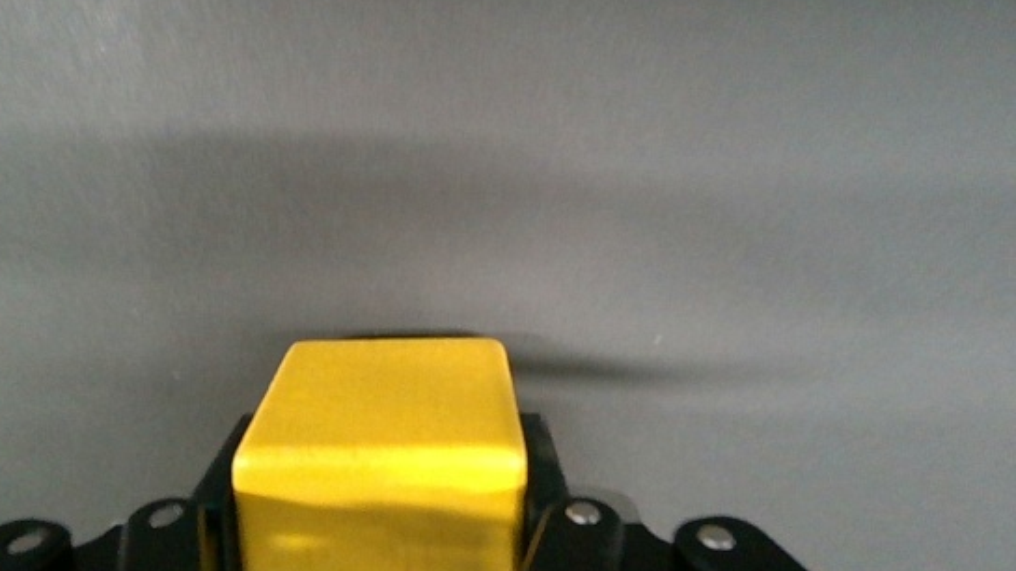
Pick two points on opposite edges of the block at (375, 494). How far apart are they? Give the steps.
Physical span ≈ 4.8 cm
Edges: (233, 494), (524, 494)
Span in pixels = 524 - 233 = 291 px
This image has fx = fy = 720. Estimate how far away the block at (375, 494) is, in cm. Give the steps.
Depth = focal length × physical span / span in pixels = 720 × 4.8 / 291 = 11.9 cm
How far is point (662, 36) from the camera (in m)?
0.167
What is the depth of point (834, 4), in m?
0.165
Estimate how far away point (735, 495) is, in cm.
18.6
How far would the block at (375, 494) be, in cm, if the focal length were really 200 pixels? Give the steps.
Depth = focal length × physical span / span in pixels = 200 × 4.8 / 291 = 3.3 cm
